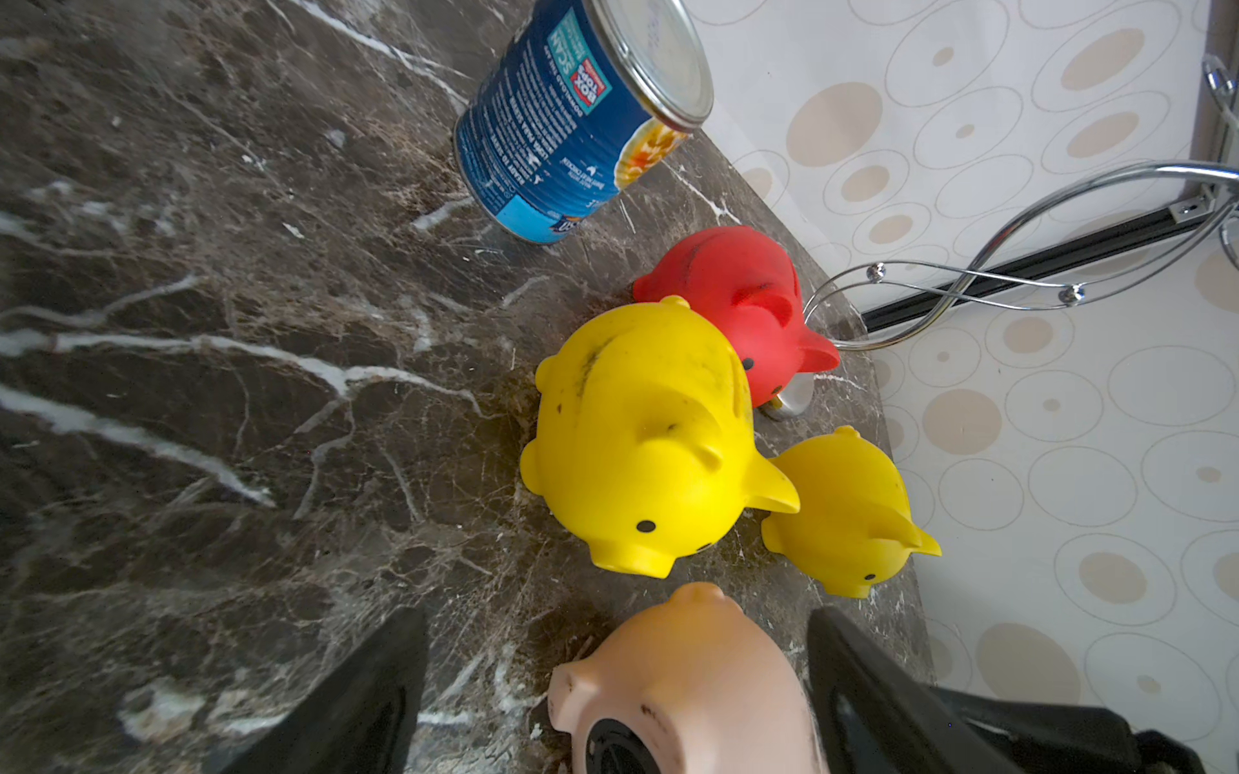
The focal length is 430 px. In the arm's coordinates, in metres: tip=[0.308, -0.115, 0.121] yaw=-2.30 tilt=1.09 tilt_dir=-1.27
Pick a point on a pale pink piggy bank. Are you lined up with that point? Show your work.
Pale pink piggy bank: at (686, 697)
Spot straight below the gripper: (412, 609)
Gap right in the image ≈ 0.071 m
Gap up in the image ≈ -0.027 m
Image right, in the arm's axes = (cos(yaw), sin(yaw)) = (cos(-2.30), sin(-2.30)) = (-0.666, -0.746)
Image up, in the arm's axes = (-sin(yaw), cos(yaw)) = (0.746, -0.666)
Move = gap right × image right + gap up × image up = 0.071 × (-0.666, -0.746) + (-0.027) × (0.746, -0.666) = (-0.067, -0.035) m
New position = tip + move = (0.308, -0.115) + (-0.067, -0.035) = (0.241, -0.150) m
Length of the move = √((-0.067)² + (-0.035)²) = 0.076 m
Lined up (within 0.02 m)? 0.076 ≥ 0.02, so no
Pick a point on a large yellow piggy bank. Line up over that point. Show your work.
Large yellow piggy bank: at (643, 463)
Spot straight below the gripper: (412, 609)
Gap right in the image ≈ 0.043 m
Gap up in the image ≈ 0.046 m
Image right, in the arm's axes = (cos(yaw), sin(yaw)) = (cos(-2.30), sin(-2.30)) = (-0.666, -0.746)
Image up, in the arm's axes = (-sin(yaw), cos(yaw)) = (0.746, -0.666)
Move = gap right × image right + gap up × image up = 0.043 × (-0.666, -0.746) + 0.046 × (0.746, -0.666) = (0.006, -0.063) m
New position = tip + move = (0.308, -0.115) + (0.006, -0.063) = (0.314, -0.178) m
Length of the move = √(0.006² + (-0.063)²) = 0.063 m
Lined up before moving (within 0.02 m)? 0.063 ≥ 0.02, so no
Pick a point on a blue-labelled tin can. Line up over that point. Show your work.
Blue-labelled tin can: at (595, 92)
Spot straight below the gripper: (412, 609)
Gap right in the image ≈ 0.006 m
Gap up in the image ≈ 0.182 m
Image right, in the arm's axes = (cos(yaw), sin(yaw)) = (cos(-2.30), sin(-2.30)) = (-0.666, -0.746)
Image up, in the arm's axes = (-sin(yaw), cos(yaw)) = (0.746, -0.666)
Move = gap right × image right + gap up × image up = 0.006 × (-0.666, -0.746) + 0.182 × (0.746, -0.666) = (0.132, -0.126) m
New position = tip + move = (0.308, -0.115) + (0.132, -0.126) = (0.440, -0.241) m
Length of the move = √(0.132² + (-0.126)²) = 0.182 m
Lined up before moving (within 0.02 m)? 0.182 ≥ 0.02, so no
